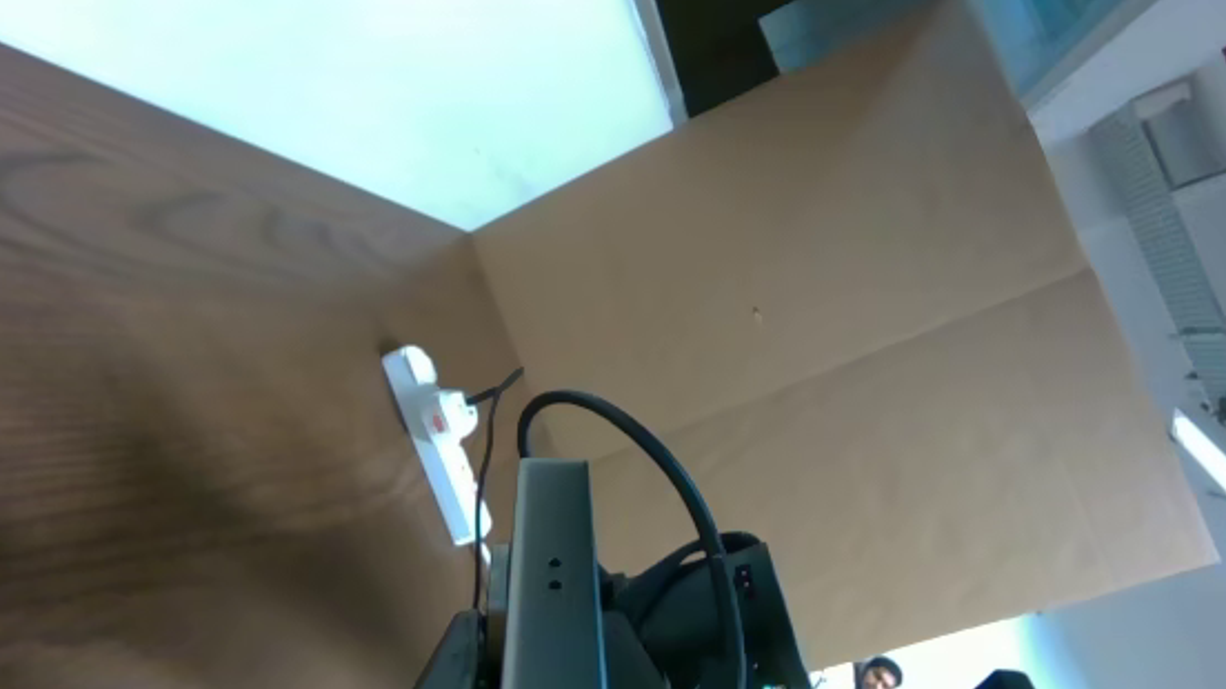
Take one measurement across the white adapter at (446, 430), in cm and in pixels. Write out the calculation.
Real span ≈ 20.7 cm
Edges: (413, 348), (487, 531)
Span in pixels = √((487 − 413)² + (531 − 348)²) = 197 px
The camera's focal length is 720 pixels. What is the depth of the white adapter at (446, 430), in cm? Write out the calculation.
Depth = focal length × real span ÷ span in pixels = 720 × 20.7 ÷ 197 = 75.7 cm
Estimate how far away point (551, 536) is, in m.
0.09
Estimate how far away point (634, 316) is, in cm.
108.9
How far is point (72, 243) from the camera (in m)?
0.43
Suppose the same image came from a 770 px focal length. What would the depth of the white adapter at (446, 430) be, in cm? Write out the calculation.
Depth = focal length × real span ÷ span in pixels = 770 × 20.7 ÷ 197 = 80.9 cm
